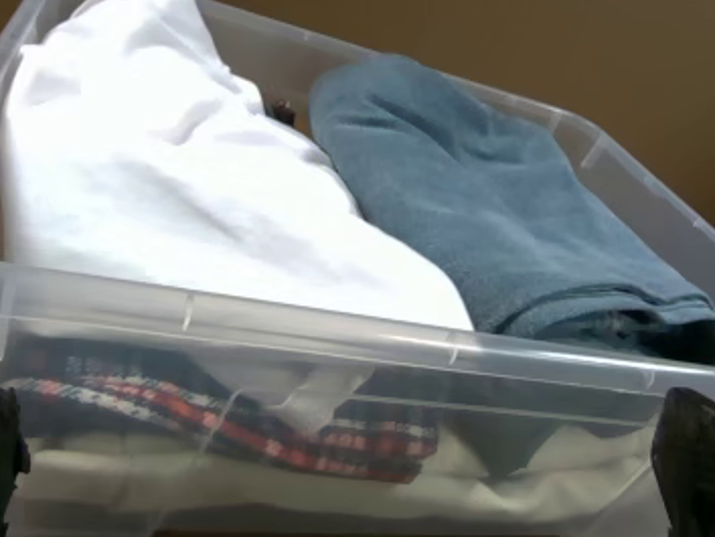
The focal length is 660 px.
Question: How far must you still advance to be level with the white cloth located at column 171, row 193?
Answer: approximately 13.3 centimetres

Question: How far must you still advance to be level with the container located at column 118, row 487?
Answer: approximately 8.0 centimetres

Question: How far must you still advance to be level with the blue cloth located at column 458, row 177?
Answer: approximately 24.2 centimetres

Question: So if I just push forward from here, do I pass within 4 centimetres of the white cloth located at column 171, row 193? Yes or no?
Answer: no

Question: lateral offset of the blue cloth located at column 458, row 177 from the end effector's fingertips.
Answer: right by 5.9 centimetres

Question: Looking at the image, how far left or right of the fingertips is the container?
Answer: left by 7.5 centimetres

